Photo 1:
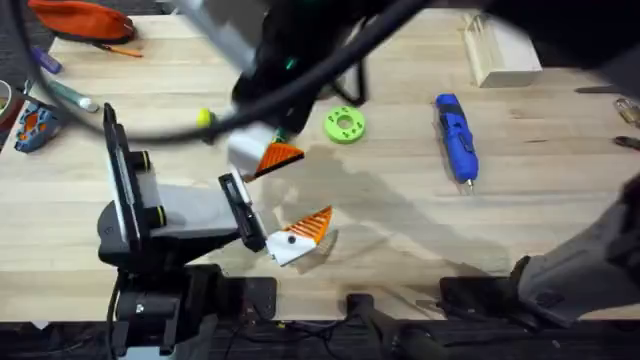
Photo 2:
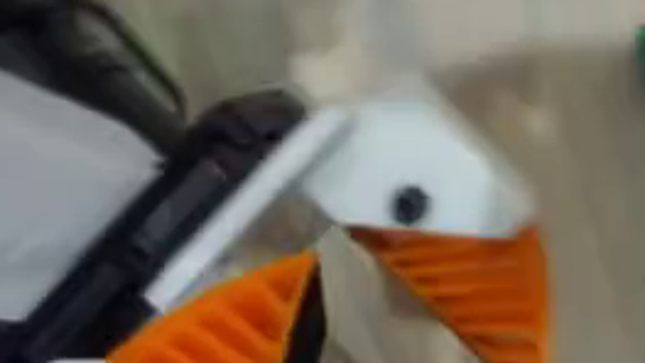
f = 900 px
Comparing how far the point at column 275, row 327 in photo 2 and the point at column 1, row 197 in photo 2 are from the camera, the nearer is the point at column 275, row 327 in photo 2.
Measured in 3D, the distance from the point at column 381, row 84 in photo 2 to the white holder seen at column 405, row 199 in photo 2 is 19 cm.
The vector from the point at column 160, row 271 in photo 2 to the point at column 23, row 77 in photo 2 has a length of 6 cm.
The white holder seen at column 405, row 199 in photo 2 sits 24 cm from the camera.
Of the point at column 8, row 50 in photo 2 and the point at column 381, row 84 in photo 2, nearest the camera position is the point at column 8, row 50 in photo 2.
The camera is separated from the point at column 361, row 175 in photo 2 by 24 cm.
